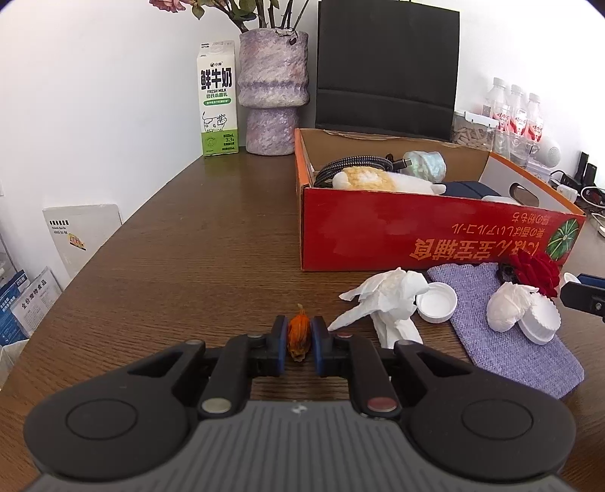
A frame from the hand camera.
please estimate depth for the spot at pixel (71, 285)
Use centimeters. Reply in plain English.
Relative to the camera, the spot at pixel (71, 285) sits at a depth of 20.0 centimeters.
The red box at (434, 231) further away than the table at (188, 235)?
No.
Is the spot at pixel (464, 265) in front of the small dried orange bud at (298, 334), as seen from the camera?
No.
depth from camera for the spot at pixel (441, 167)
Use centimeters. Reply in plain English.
The estimated depth of the spot at pixel (441, 167) from the camera is 33.7 centimeters.
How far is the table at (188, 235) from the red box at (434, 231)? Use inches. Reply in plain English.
The red box at (434, 231) lies at a distance from the table at (188, 235) of about 9.0 inches.
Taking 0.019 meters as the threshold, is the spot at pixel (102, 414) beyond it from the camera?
Yes.
